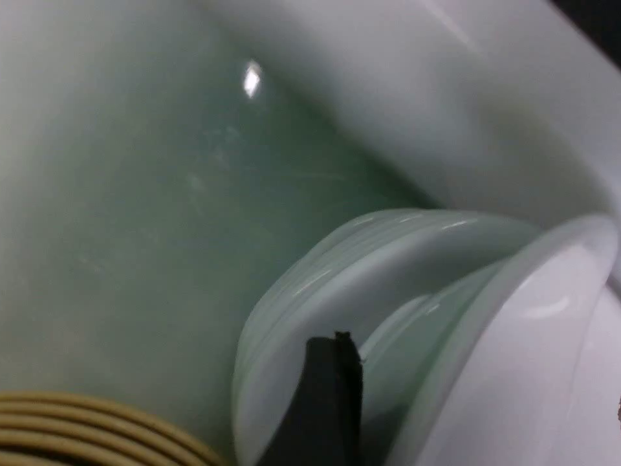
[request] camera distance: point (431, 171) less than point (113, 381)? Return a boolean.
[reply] true
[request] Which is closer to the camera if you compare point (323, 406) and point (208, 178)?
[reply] point (323, 406)
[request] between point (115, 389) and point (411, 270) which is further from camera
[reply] point (115, 389)
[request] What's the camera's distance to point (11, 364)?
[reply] about 0.27 m
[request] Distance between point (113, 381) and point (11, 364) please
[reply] about 0.05 m
